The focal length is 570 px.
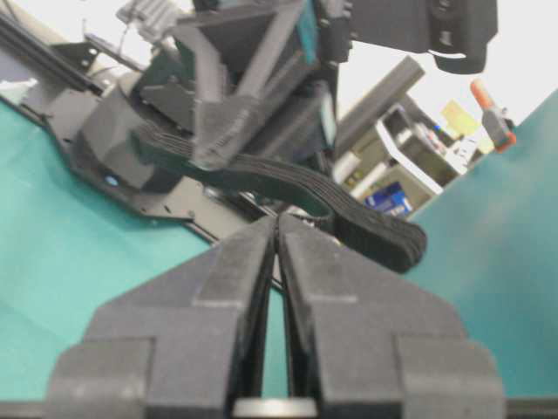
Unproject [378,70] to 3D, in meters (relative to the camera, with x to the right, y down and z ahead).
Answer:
(0.473, -0.675, 2.582)

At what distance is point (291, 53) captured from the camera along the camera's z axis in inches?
8.64

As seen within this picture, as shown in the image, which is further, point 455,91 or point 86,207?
point 455,91

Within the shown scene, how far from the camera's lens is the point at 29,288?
0.446m

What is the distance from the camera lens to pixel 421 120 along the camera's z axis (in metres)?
2.733

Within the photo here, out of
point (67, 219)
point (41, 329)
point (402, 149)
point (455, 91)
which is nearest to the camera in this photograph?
point (41, 329)

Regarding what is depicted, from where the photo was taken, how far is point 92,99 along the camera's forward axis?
70.1 centimetres

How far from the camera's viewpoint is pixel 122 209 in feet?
2.010

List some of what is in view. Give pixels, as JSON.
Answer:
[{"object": "Velcro", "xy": [350, 210]}]

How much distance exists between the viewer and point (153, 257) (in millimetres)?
592

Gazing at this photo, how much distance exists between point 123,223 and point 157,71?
0.538 ft

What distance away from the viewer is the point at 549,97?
2.541ft

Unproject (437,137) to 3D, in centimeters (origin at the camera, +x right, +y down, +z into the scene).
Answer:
(77.5, -38.7, 270.8)

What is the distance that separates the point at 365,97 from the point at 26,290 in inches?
90.76

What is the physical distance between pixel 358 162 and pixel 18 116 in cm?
235.6

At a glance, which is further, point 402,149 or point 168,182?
point 402,149

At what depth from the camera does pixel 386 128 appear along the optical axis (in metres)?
2.590

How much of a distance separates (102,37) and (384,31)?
2.819ft
